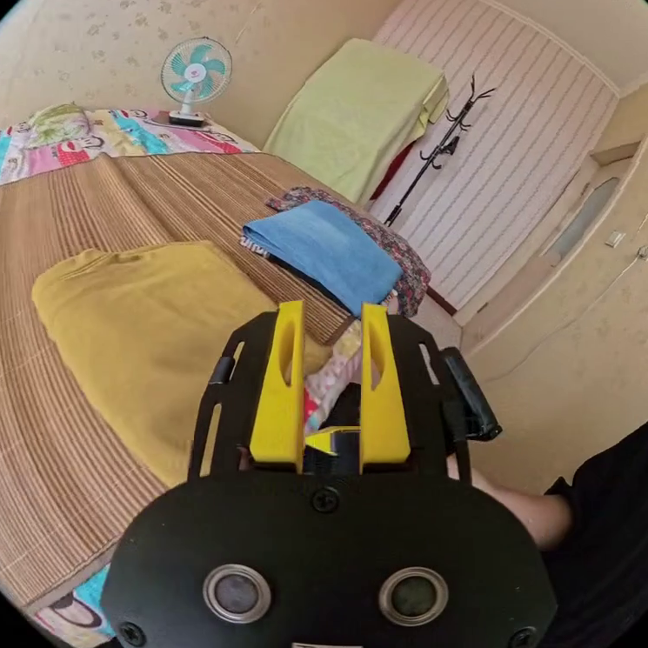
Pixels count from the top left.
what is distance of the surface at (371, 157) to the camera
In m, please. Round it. That's 1.46 meters.
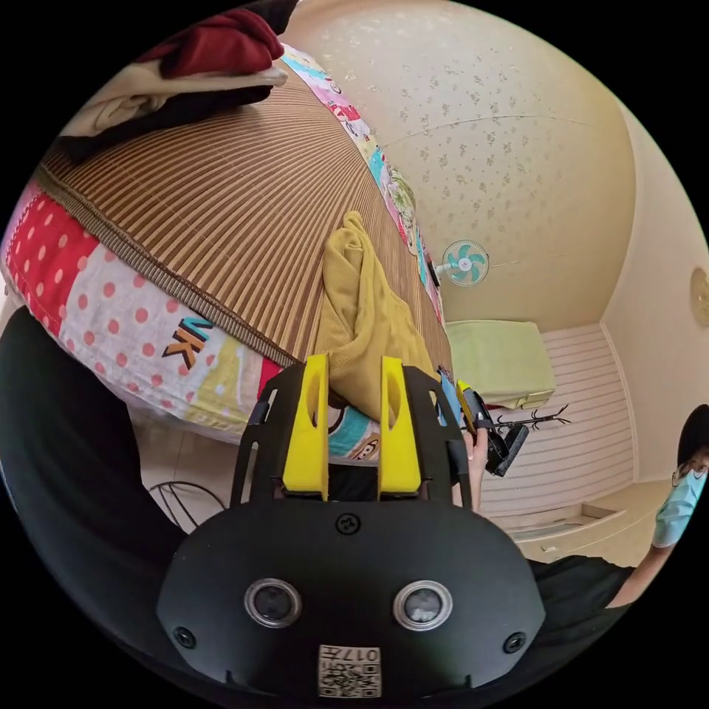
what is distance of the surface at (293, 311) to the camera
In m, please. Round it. That's 0.18 meters.
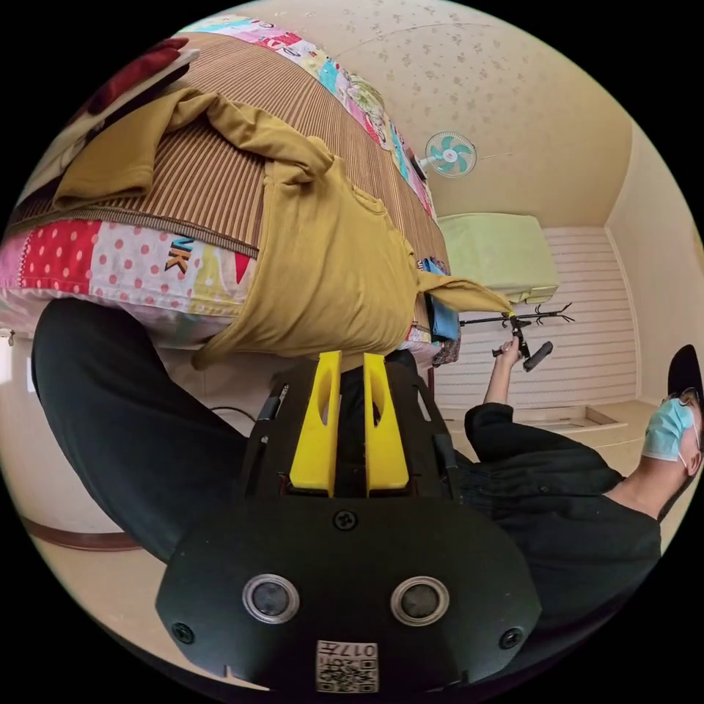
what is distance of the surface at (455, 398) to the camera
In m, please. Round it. That's 2.37 meters.
